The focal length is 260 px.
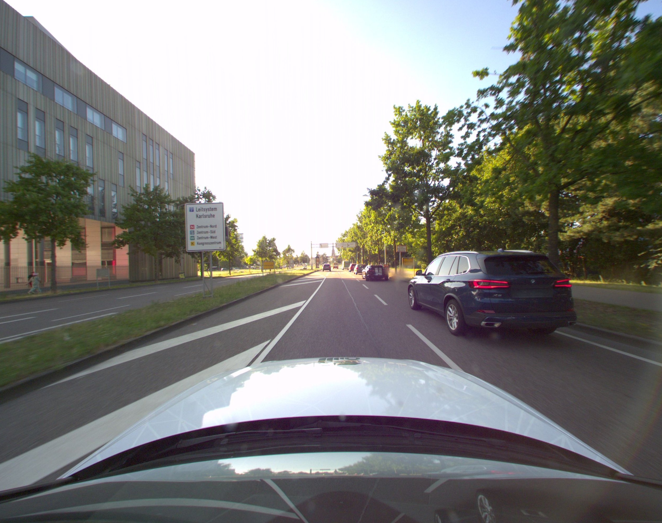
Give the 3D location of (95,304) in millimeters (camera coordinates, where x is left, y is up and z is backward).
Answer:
(11082, -2003, -12279)

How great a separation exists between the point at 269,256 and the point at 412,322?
73322 mm

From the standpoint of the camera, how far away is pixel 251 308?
893 cm

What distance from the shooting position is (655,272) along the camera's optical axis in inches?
577

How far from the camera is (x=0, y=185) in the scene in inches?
814

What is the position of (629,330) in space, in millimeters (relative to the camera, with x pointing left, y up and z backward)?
(-5602, -1271, -4680)

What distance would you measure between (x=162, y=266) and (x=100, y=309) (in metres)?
33.4

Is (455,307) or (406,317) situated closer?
(455,307)

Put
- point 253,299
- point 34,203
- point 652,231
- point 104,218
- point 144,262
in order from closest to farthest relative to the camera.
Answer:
1. point 253,299
2. point 652,231
3. point 34,203
4. point 104,218
5. point 144,262

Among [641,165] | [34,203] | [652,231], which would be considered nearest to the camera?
[641,165]

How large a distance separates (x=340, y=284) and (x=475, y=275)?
547 inches

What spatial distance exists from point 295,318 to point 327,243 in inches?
2181

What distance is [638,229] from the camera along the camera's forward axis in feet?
43.4

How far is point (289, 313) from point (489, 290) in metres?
5.54

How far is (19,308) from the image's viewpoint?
12339 millimetres

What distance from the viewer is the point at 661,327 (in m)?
5.01

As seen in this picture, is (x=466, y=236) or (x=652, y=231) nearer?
(x=652, y=231)

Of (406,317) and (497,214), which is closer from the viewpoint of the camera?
(406,317)

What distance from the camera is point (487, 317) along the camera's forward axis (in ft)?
13.6

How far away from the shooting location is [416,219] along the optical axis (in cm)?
2466

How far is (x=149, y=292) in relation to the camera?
58.6ft

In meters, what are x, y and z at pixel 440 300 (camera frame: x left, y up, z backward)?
(-2.55, -0.90, -5.86)

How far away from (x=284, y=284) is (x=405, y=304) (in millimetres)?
11945
